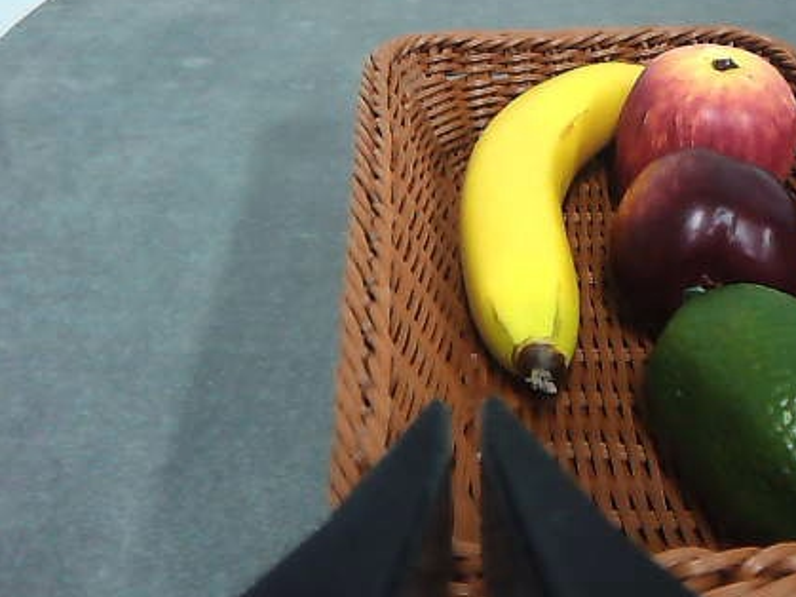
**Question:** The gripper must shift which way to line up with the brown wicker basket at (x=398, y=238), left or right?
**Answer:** left

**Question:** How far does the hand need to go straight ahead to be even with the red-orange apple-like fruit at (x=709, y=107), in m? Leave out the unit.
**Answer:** 0.208

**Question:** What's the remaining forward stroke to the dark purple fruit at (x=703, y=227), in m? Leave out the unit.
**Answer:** 0.153

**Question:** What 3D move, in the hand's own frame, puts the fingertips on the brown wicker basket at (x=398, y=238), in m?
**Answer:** 0.022 left, 0.029 down and 0.145 forward

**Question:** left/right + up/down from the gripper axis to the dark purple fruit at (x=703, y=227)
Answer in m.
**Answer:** 0.075 right and 0.029 down

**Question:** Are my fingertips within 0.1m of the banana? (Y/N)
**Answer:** N

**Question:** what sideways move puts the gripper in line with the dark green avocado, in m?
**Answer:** 0.077 right

